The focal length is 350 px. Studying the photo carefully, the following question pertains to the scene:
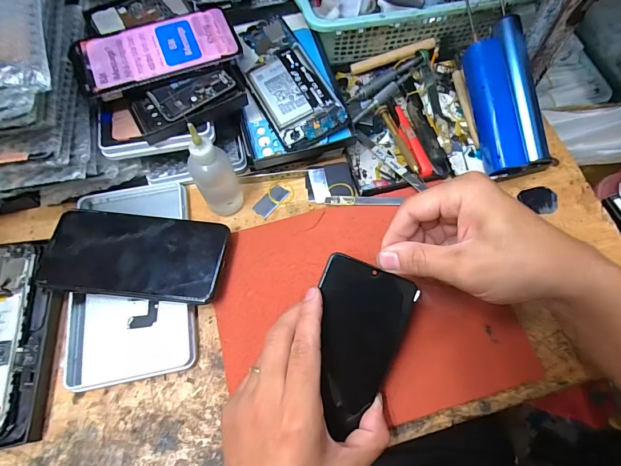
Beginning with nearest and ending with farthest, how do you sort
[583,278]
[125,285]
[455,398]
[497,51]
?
1. [583,278]
2. [455,398]
3. [125,285]
4. [497,51]

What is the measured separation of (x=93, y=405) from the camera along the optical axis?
29.6cm

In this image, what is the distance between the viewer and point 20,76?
25.3 centimetres

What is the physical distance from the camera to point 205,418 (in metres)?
0.286

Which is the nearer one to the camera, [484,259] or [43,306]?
[484,259]

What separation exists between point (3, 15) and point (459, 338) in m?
0.421

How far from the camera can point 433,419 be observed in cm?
27.4

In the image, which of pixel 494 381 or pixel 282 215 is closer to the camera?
pixel 494 381

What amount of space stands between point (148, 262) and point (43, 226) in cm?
13.4

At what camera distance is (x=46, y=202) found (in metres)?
0.356

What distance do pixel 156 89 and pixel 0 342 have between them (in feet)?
0.810

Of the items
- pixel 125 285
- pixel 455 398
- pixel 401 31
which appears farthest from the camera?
pixel 401 31

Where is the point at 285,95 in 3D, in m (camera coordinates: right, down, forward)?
(-0.023, -0.134, 0.357)

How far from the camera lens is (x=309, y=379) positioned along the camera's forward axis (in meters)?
0.227

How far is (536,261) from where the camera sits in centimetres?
20.0

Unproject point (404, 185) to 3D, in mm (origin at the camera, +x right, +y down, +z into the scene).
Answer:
(97, -48, 357)

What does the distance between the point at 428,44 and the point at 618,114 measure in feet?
0.893

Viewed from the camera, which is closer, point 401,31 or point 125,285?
point 125,285

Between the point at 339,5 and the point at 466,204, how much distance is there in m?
0.300

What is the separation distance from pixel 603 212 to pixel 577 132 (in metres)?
0.180

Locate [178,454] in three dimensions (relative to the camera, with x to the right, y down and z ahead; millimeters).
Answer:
(-101, 172, 275)

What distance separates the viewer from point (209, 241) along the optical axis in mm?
324

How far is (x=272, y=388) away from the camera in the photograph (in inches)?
9.09
